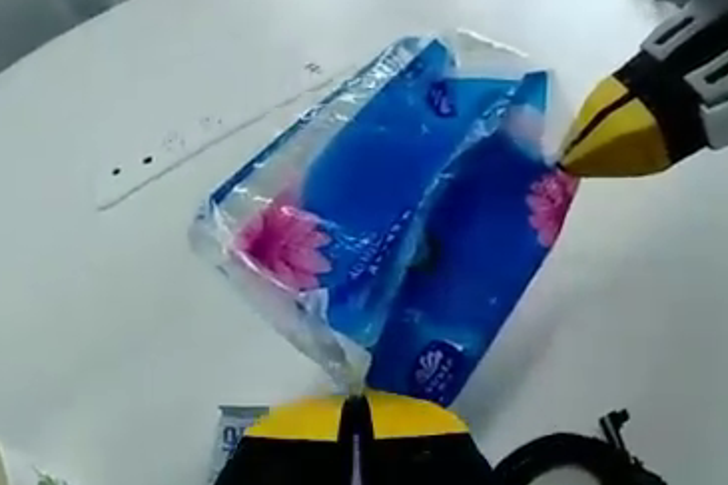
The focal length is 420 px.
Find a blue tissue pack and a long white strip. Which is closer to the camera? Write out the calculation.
Blue tissue pack: pixel (391, 214), depth ≈ 14.5 cm
Long white strip: pixel (212, 134), depth ≈ 37.6 cm
Compare the depths: 14.5 < 37.6
Closer: blue tissue pack
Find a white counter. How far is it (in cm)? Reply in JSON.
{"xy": [42, 264], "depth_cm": 29.3}
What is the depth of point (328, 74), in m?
0.42
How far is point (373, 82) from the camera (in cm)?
16.9
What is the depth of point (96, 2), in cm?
85.6
